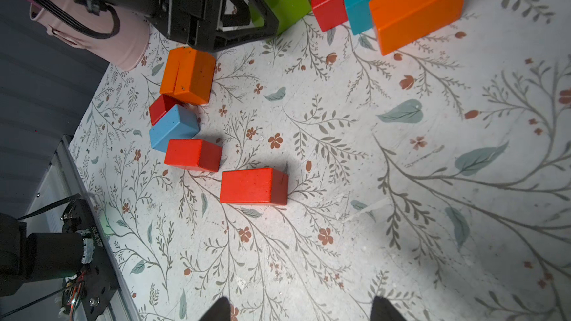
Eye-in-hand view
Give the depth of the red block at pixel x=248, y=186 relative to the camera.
7.9 in.

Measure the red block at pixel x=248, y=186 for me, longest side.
2.5 in.

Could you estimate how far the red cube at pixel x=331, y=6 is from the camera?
7.9 in.

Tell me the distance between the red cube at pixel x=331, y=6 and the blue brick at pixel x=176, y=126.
8.2 in.

